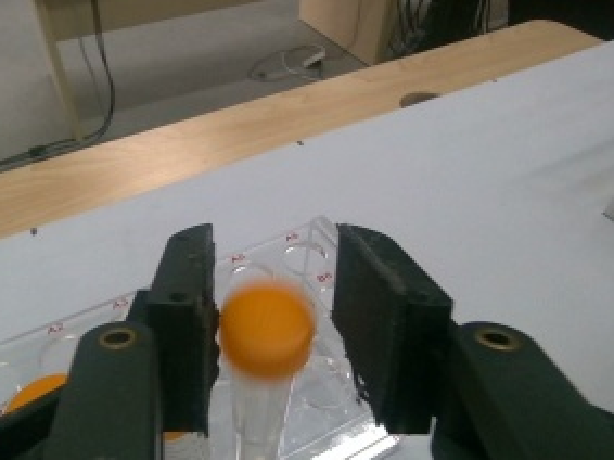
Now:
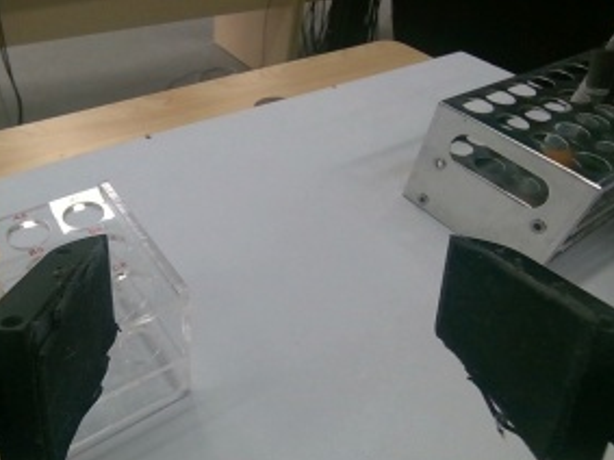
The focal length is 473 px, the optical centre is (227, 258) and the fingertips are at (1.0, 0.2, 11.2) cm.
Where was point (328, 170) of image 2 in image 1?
[508, 182]
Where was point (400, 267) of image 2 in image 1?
out of view
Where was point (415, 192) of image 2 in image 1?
out of view
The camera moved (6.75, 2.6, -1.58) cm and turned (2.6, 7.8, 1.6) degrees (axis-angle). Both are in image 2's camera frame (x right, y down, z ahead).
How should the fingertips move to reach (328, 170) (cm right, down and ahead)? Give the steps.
Same point in image 1: (508, 182)
Lens distortion: small
Corrected for the turn = (508, 182) rotated by (-2.6, -7.8, -1.6) degrees = (424, 202)
Shift in x = 424 − 328 = 96 px
Pixels from centre = 424 − 227 = 197 px
Depth = (focal length × move right − pixels from centre × move ahead) / shift = (473 × 6.75 − 197 × (-1.58)) / 96 = (3192.75 − (-311.26)) / 96 = 3504.01 / 96 = 36.5 cm
Right of the camera = (x − centre x) × depth / focal length = (328 − 227) × 36.5 / 473 = 7.8 cm
Down from the camera = (y − centre y) × depth / focal length = (170 − 258) × 36.5 / 473 = -6.8 cm
Offset = (right, down, depth) − fingertips = (7.8, -6.8, 36.5) − (1.0, 0.2, 11.2) = (6.8, -7.0, 25.3) cm
Is that point where the fingertips would close? no
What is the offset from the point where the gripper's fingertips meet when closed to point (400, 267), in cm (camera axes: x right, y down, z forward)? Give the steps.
Same point in image 1: out of view, so can't triangulate
Depth ≈ 29.0 cm
Right of the camera = (x − centre x) × depth / focal length = (400 − 227) × 29.0 / 473 = 10.6 cm
Down from the camera = (y − centre y) × depth / focal length = (267 − 258) × 29.0 / 473 = 0.6 cm
Offset = (right, down, depth) − fingertips = (10.6, 0.6, 29.0) − (1.0, 0.2, 11.2) = (9.6, 0.4, 17.8) cm
Is that point where the fingertips would close? no
